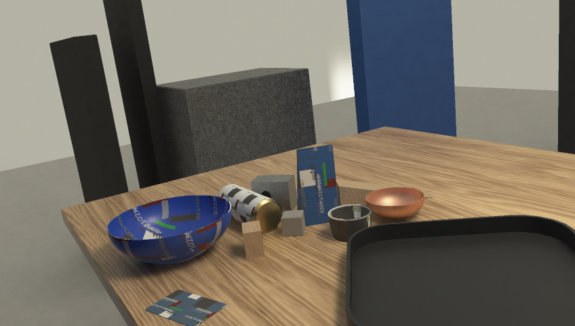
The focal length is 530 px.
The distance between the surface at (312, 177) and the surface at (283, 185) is 9.2 cm.
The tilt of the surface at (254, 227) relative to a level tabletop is 0°.
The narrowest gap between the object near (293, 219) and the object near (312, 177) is 0.7 cm.
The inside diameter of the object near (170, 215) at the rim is 17.6 cm.
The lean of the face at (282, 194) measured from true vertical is 0°.
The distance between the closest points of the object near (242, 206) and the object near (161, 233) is 2.5 cm.
